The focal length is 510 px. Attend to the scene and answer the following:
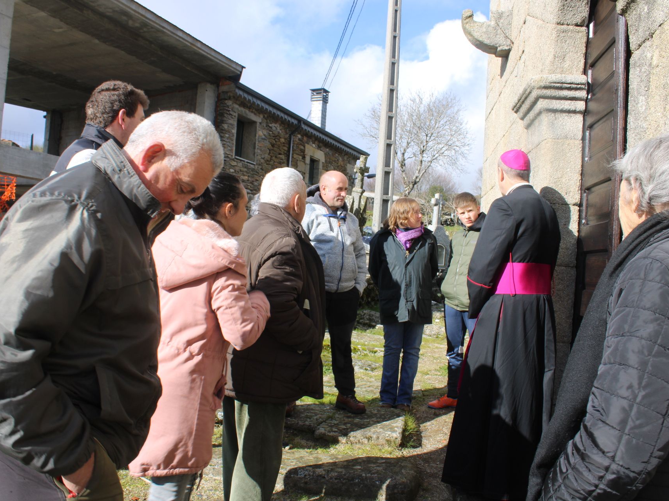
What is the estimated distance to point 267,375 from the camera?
2.31m

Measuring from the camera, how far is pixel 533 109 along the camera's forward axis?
325 cm

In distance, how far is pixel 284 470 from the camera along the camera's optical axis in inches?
116

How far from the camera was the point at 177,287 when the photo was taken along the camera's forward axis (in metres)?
1.99

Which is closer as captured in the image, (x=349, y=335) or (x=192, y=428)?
(x=192, y=428)

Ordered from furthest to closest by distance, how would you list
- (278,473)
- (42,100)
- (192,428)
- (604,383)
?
(42,100) > (278,473) > (192,428) > (604,383)

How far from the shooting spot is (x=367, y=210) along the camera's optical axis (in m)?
20.9

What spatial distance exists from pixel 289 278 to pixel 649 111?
1768mm

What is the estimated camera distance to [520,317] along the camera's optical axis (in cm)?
263

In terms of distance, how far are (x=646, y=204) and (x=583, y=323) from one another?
0.41m

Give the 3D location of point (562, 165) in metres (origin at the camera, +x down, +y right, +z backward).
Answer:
(-0.52, 1.40, -3.08)

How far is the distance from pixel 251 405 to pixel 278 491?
33.3 inches

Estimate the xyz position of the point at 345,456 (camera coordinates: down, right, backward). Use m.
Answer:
(1.25, 0.07, -3.07)

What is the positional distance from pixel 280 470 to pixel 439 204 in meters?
21.4

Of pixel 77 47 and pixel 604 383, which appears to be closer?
pixel 604 383

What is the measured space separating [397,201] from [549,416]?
92.2 inches

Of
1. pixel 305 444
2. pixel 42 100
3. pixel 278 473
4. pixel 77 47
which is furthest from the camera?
pixel 42 100

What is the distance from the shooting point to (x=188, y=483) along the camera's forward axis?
197cm

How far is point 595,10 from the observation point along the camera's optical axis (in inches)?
122

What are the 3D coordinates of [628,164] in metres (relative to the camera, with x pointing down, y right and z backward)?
(-0.26, 0.88, -1.50)

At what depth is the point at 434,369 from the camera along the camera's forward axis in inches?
223

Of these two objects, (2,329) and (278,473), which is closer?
(2,329)

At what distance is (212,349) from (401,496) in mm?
1415
